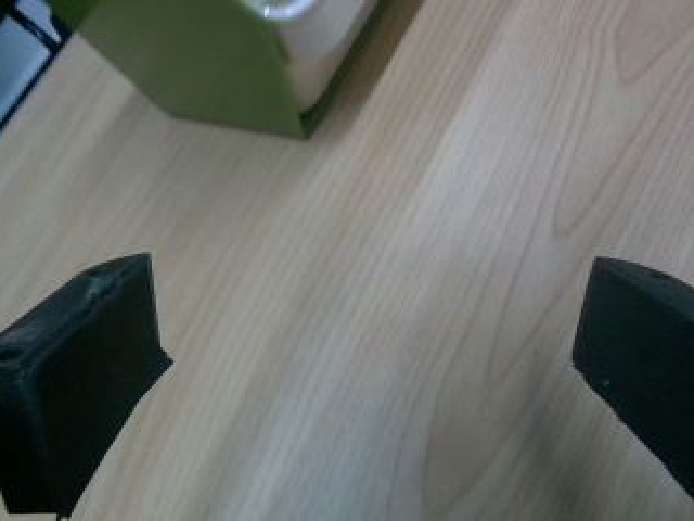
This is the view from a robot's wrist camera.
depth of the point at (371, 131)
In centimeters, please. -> 20.0 cm
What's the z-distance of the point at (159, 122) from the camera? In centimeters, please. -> 28.6 cm
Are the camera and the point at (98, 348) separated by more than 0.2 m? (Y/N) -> N
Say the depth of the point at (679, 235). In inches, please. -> 5.2 in
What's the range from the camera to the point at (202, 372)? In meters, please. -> 0.185 m
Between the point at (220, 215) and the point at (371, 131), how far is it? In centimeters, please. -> 8.1 cm
